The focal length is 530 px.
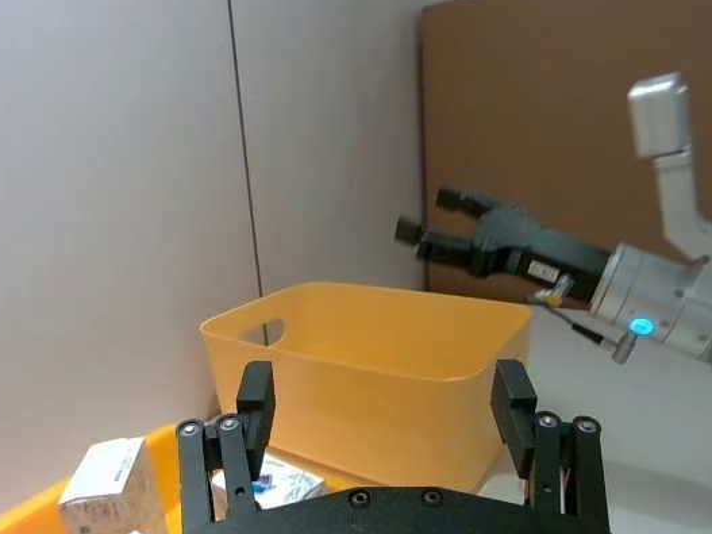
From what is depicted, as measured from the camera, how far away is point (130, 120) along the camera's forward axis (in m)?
0.481

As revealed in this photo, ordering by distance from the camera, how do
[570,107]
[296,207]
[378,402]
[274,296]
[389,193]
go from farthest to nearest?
[389,193] → [570,107] → [296,207] → [274,296] → [378,402]

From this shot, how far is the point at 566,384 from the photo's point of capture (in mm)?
623

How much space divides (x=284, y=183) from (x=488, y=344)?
0.315 metres

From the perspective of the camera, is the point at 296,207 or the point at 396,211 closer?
the point at 296,207

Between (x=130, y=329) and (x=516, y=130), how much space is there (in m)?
0.653

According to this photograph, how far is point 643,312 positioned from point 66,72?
1.537 ft

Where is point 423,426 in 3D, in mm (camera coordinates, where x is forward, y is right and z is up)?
(411, 53, -124)

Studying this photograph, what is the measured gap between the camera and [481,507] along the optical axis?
0.433 feet

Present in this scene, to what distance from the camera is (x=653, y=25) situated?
707 millimetres

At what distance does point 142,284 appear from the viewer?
1.653 ft

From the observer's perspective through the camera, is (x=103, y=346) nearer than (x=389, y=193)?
Yes

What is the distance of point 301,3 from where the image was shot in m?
0.671

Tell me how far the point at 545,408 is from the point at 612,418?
68mm

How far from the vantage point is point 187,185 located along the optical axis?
54.1 centimetres

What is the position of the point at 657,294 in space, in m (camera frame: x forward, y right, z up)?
(0.342, 0.198, -0.018)

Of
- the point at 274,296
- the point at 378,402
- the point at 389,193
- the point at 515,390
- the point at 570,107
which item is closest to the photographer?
the point at 515,390

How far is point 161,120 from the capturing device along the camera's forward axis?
0.509 metres

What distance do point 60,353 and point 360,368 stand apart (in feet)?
0.817

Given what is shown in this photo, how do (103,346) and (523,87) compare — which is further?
(523,87)

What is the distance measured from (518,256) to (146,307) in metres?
0.345

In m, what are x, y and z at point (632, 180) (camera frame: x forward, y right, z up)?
(0.769, 0.406, 0.127)

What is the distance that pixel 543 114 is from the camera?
2.696ft
